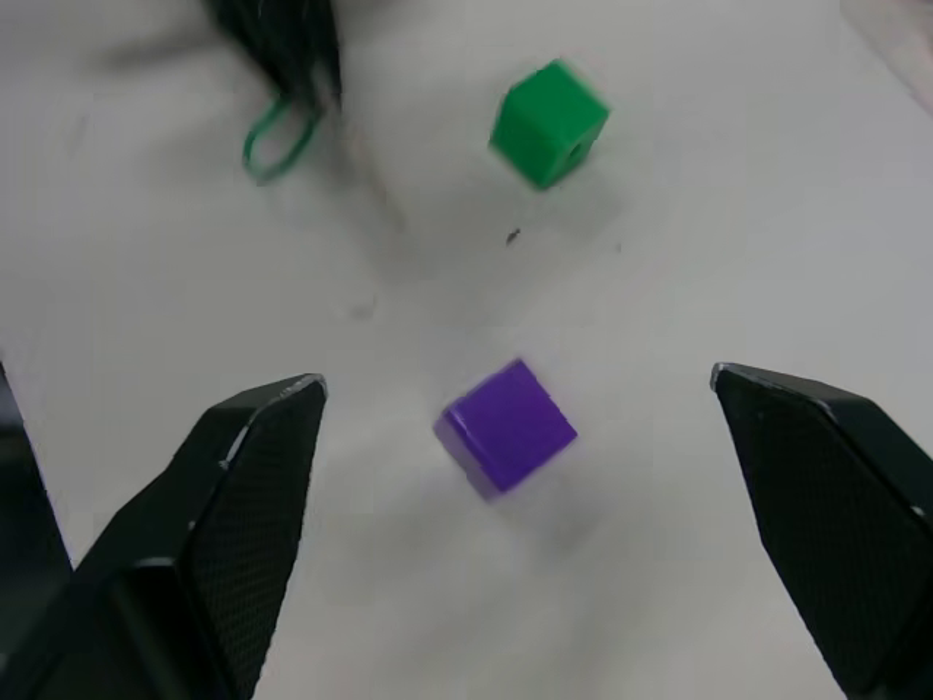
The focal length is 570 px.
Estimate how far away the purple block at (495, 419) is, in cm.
15.3
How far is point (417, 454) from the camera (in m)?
0.18
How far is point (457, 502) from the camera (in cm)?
17.4
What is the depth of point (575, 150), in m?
0.21
